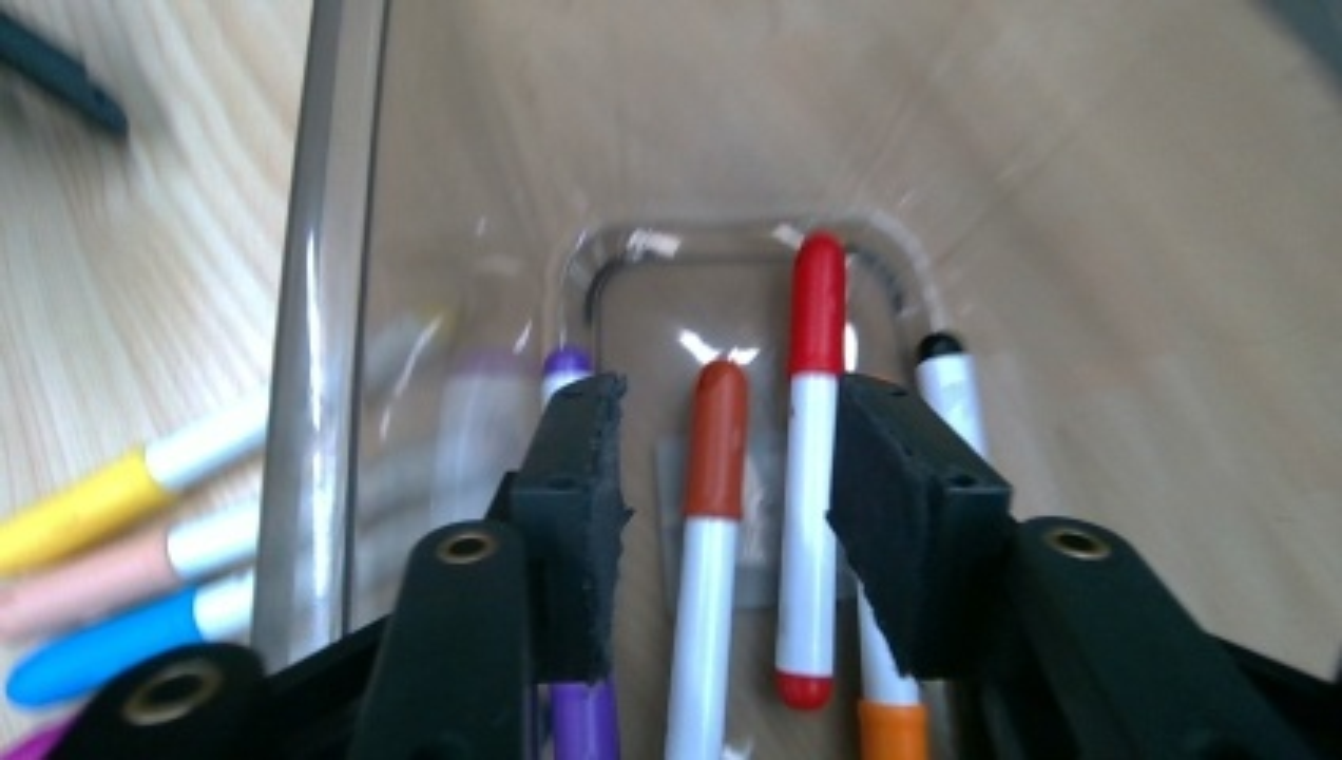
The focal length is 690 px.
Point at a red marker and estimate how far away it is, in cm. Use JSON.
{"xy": [802, 657], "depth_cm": 18.1}
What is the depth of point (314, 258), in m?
0.084
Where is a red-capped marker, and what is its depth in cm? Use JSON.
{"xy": [697, 717], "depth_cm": 17.3}
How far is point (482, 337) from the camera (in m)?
0.213
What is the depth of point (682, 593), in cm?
18.5
